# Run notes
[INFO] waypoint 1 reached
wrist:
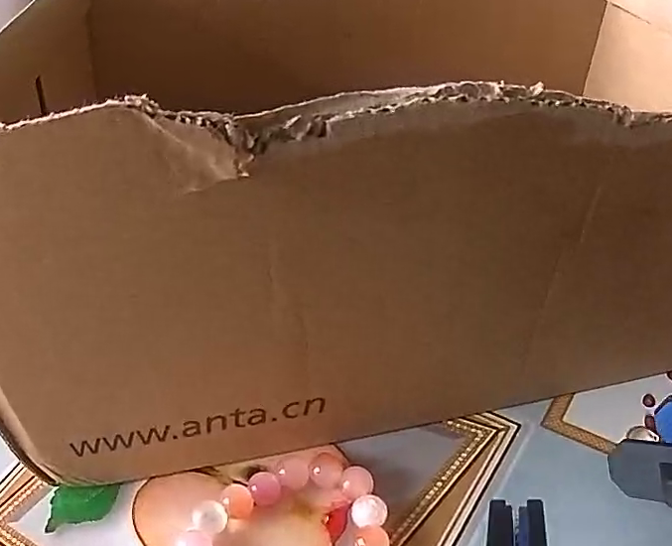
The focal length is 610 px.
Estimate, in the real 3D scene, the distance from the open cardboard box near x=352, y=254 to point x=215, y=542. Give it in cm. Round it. 9 cm
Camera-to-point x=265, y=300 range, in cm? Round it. 14 cm
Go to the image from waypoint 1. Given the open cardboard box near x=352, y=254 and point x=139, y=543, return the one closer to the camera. the open cardboard box near x=352, y=254
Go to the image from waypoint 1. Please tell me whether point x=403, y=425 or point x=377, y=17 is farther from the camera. point x=377, y=17
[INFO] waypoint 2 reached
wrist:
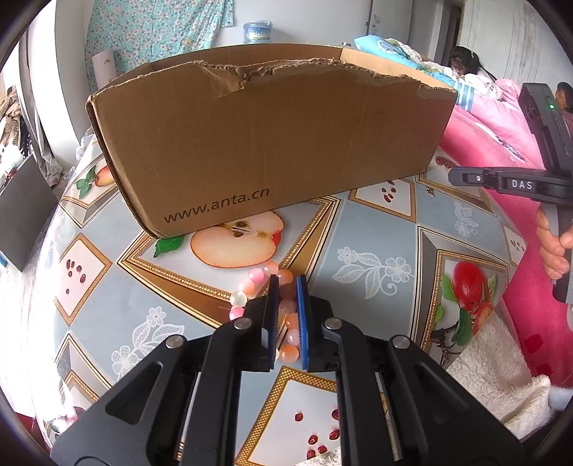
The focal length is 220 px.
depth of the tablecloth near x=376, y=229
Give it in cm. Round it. 17 cm
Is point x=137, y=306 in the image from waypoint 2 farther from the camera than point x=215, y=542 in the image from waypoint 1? no
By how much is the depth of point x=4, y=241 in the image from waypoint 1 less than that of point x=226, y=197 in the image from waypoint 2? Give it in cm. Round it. 3 cm
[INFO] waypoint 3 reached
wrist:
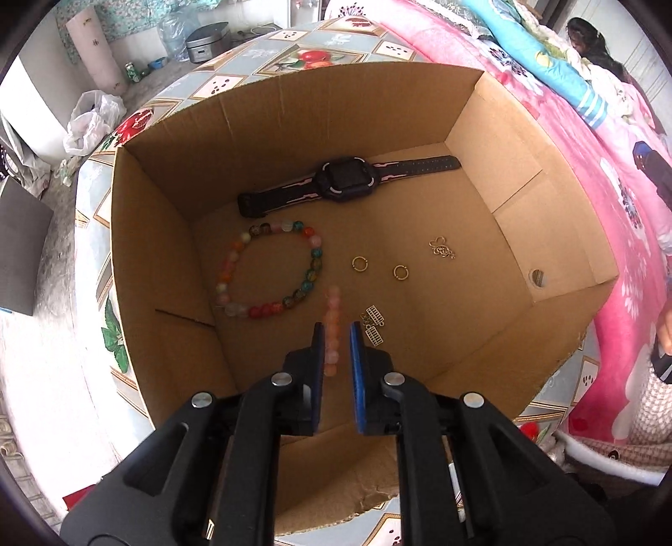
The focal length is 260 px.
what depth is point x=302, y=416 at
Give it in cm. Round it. 7 cm
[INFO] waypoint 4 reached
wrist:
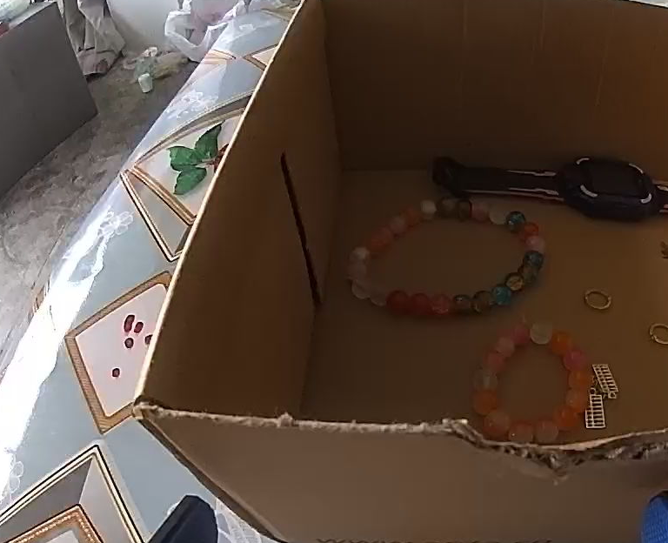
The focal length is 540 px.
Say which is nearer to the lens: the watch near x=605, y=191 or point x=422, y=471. point x=422, y=471
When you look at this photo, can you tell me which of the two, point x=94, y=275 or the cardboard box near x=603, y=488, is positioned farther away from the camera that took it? point x=94, y=275
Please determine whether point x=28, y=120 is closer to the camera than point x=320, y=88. no
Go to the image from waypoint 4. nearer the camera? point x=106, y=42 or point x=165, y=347 point x=165, y=347
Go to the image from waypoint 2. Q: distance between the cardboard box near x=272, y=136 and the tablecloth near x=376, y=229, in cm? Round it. 11 cm
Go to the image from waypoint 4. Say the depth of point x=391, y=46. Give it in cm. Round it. 25 cm
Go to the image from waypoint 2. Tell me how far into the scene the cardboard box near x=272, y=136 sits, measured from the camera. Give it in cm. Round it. 12 cm
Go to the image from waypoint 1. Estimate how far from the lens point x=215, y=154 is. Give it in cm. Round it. 11 cm
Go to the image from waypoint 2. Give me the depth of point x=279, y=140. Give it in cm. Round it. 13 cm
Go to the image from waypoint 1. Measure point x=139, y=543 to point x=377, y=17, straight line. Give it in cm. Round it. 28 cm
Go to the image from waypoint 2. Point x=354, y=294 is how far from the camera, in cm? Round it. 13 cm
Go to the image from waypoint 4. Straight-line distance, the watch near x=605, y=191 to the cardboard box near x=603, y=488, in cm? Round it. 20 cm
